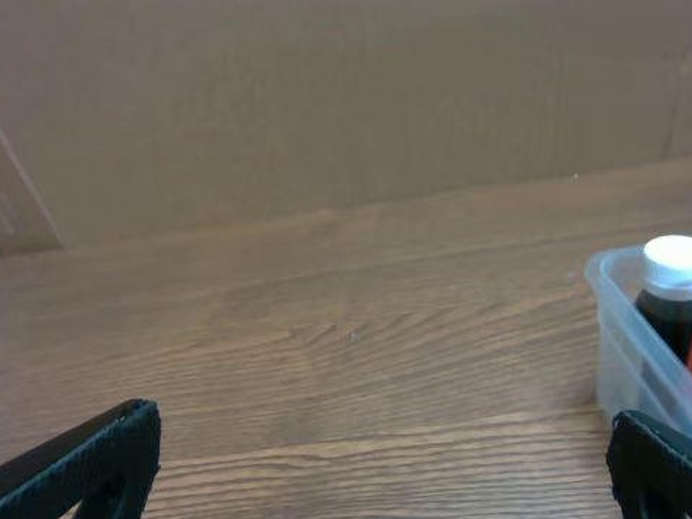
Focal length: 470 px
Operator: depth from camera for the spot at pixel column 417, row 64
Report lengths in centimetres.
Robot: 52.9 cm.
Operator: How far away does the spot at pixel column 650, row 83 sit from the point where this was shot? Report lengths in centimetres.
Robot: 52.8 cm.
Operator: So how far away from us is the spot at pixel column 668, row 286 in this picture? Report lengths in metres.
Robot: 0.212 m.
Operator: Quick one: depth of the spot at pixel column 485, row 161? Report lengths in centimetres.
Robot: 58.6 cm.
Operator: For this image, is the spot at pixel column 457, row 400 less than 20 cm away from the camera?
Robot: No.
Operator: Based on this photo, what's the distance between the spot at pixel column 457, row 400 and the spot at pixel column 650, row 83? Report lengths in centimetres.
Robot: 47.2 cm.
